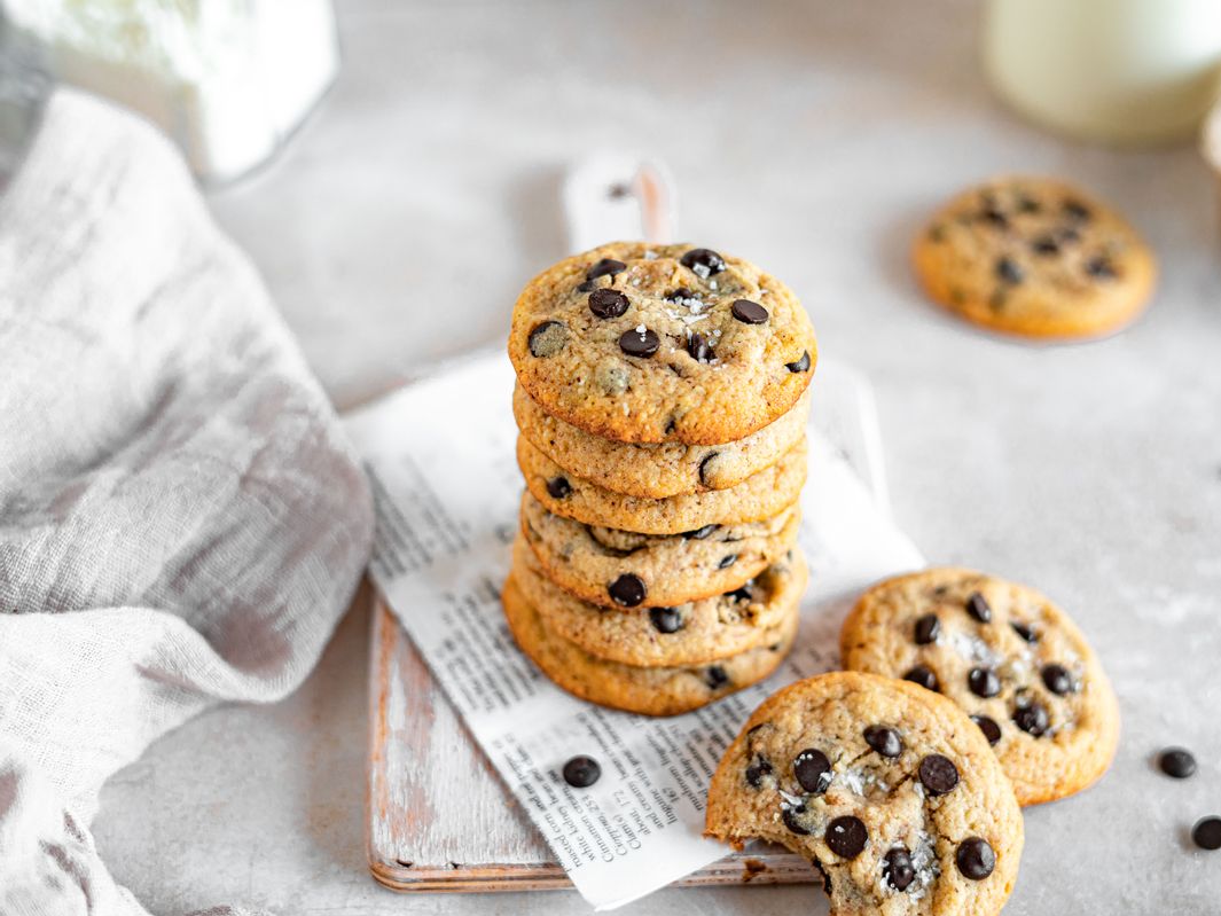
Input: Give me the width of the stack of cookie at (x=659, y=474), please. Use cm. Round it. Digits only.
Output: 7
Input: How long is the chocolate chip cookie at (x=660, y=344) please in cm? Round it. Digits only.
Output: 7
Input: Where along the depth axis is the stack of cookie at (x=659, y=474), counting from the camera in cm? Round it. Digits only.
Output: 49
Input: What distance is there between the chocolate chip cookie at (x=660, y=344) and the stack of cookie at (x=659, y=474) in cm? Round it. Digits only.
Output: 3
